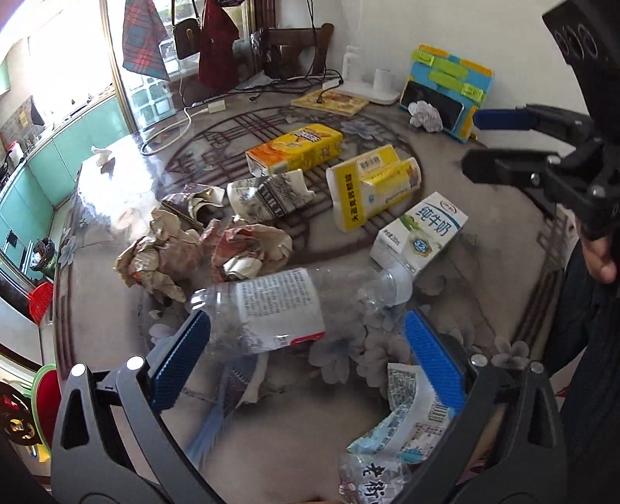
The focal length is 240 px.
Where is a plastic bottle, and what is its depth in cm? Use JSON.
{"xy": [291, 307], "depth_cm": 14.7}
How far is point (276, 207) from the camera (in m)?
0.251
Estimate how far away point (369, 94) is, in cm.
52.0
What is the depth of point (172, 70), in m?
0.725
